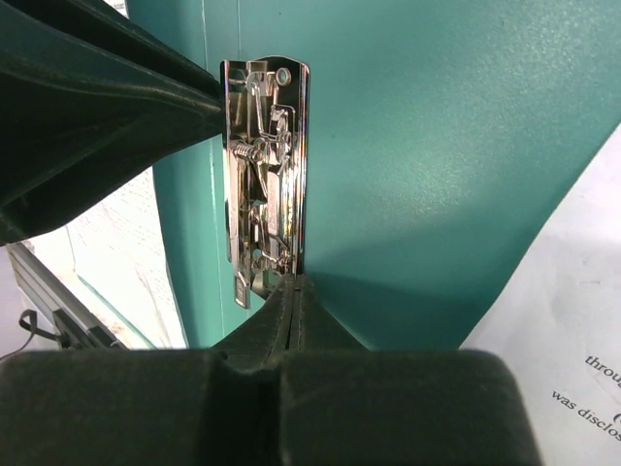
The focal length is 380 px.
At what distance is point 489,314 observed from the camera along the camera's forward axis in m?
0.104

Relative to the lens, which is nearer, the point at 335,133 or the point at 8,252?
the point at 335,133

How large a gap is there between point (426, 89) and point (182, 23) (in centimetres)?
11.2

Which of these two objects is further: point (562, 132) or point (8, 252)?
point (8, 252)

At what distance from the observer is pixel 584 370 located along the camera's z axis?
0.093 metres

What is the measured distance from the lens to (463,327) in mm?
112

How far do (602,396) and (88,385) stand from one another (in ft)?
0.366

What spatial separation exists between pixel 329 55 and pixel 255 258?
0.081 meters

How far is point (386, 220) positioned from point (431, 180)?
0.064 feet

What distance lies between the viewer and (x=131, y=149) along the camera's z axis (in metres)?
0.127

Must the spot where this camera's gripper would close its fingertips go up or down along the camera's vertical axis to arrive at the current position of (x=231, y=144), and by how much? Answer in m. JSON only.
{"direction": "up", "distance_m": 0.054}

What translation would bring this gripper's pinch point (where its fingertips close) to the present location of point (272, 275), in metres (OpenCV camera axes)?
(-0.010, -0.003, 0.005)

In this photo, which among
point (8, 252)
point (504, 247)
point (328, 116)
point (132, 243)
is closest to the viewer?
point (504, 247)

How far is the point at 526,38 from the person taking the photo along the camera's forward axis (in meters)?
0.082

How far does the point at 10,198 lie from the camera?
0.328 ft

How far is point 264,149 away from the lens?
13.6 cm

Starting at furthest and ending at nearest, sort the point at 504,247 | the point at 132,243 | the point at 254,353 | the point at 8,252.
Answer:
the point at 8,252 → the point at 132,243 → the point at 504,247 → the point at 254,353

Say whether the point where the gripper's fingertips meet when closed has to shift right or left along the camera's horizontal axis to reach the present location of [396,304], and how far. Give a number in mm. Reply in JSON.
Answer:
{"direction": "right", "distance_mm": 33}

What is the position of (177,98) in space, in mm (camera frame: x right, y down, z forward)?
(-42, -42, 117)

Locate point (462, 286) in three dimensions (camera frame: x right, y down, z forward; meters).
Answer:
(0.043, 0.015, 0.108)

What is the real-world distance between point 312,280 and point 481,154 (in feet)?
0.252

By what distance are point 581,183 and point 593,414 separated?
0.193 ft

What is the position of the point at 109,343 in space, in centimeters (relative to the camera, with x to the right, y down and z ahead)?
(-19.1, 10.1, 35.4)

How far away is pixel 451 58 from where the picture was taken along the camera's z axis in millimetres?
93

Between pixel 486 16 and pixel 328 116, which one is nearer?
pixel 486 16

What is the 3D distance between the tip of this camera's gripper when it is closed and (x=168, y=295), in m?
0.120

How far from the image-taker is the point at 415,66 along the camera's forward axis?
100 millimetres
